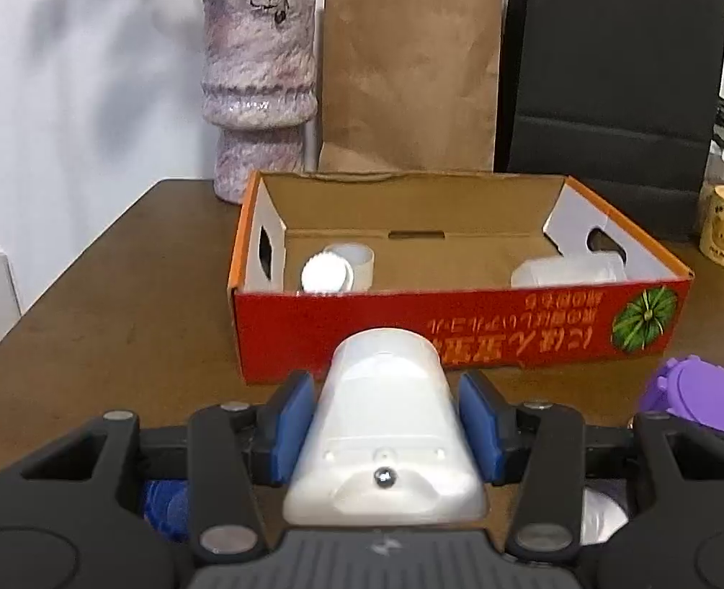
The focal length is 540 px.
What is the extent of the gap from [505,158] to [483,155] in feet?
0.107

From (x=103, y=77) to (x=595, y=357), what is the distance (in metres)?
0.689

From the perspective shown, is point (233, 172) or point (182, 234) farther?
point (233, 172)

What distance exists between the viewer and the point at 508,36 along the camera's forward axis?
54.5cm

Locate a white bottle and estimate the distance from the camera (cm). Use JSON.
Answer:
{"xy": [387, 422], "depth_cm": 11.2}

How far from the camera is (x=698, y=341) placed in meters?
0.396

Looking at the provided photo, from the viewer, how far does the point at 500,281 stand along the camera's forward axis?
0.475m

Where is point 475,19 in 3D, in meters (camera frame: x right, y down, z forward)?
(0.124, -0.304, 0.532)

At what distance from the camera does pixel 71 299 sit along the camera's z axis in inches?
16.27

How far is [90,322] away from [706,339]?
0.515m

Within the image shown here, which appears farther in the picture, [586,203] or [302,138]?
[302,138]

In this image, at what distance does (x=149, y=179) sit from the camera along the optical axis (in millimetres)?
715

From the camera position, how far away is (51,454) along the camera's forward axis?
0.079 meters

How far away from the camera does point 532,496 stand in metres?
0.071

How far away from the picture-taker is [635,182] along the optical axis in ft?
1.822

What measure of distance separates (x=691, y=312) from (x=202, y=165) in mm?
622

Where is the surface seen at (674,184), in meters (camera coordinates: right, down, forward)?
(0.371, -0.124, 0.551)

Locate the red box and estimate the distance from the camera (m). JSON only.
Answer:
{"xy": [464, 331], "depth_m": 0.338}
